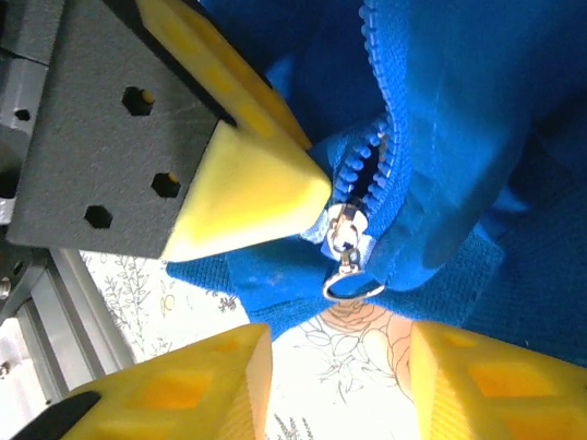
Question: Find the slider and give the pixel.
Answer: (345, 228)

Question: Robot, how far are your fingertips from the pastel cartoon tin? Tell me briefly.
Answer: I can't answer that: there isn't a pastel cartoon tin in the photo.

